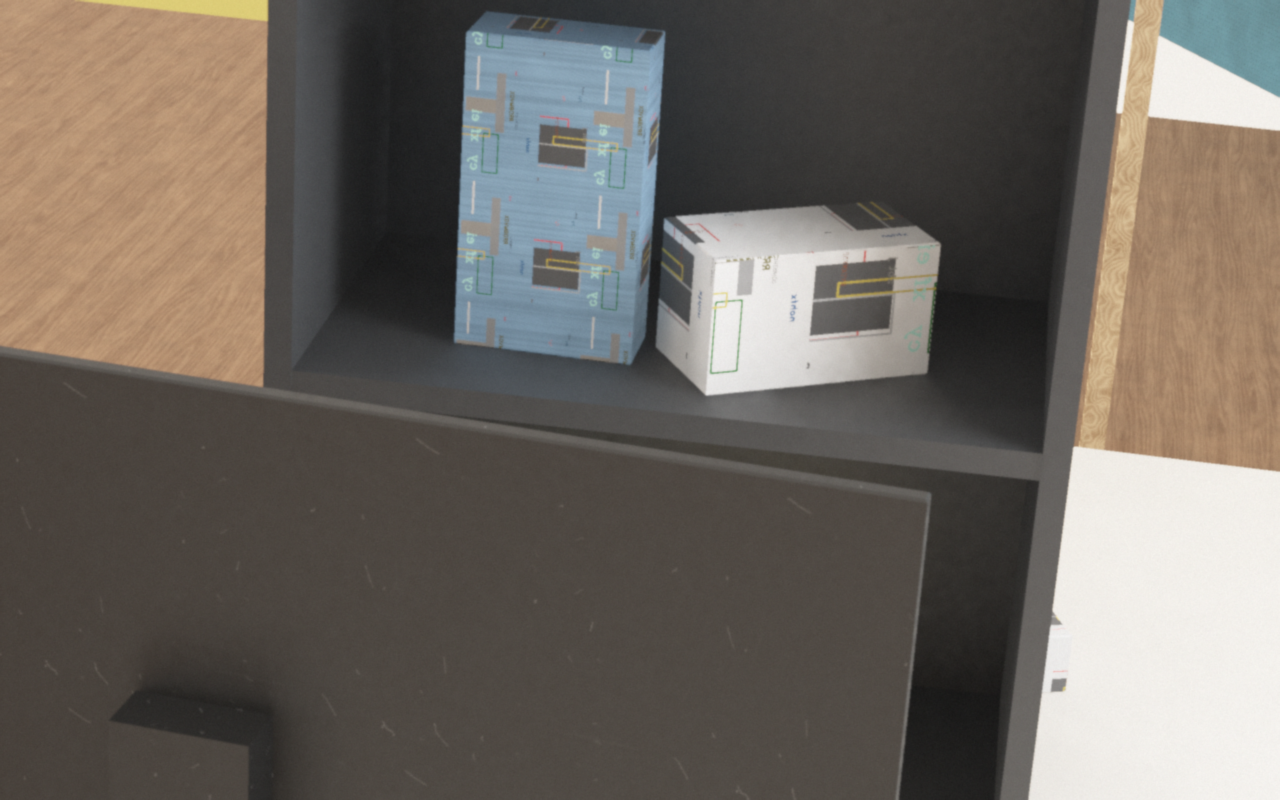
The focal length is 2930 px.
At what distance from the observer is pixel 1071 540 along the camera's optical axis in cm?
194.4

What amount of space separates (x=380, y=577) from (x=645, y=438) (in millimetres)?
625

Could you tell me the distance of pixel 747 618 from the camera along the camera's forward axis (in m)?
1.03

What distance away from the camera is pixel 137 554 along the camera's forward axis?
108.3 cm

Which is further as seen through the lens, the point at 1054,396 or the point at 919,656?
the point at 919,656

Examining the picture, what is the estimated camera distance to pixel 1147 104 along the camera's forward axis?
414.6 centimetres

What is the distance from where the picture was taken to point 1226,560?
6.332 feet

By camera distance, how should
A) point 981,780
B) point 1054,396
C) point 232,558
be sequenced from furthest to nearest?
point 981,780, point 1054,396, point 232,558

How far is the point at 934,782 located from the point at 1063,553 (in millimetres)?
354

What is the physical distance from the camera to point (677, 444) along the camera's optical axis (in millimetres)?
1675

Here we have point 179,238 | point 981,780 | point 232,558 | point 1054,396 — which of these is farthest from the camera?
point 179,238

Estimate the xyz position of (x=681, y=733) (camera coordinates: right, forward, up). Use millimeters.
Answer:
(15, 1053, -120)

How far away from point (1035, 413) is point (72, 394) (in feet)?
1.86

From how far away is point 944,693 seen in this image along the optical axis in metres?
1.71

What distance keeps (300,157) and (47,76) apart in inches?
183.19

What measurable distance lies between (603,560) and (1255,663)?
2.823 feet

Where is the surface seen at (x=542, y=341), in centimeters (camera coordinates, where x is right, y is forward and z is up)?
(-5.0, 149.2, 3.0)

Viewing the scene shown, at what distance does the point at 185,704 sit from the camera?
109.5 cm

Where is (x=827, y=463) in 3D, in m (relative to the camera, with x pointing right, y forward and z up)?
(0.107, 1.667, -0.036)

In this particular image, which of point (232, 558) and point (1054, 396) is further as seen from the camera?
point (1054, 396)

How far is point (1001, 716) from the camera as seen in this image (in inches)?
64.36

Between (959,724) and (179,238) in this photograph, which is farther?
(179,238)

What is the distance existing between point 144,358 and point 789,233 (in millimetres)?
3225
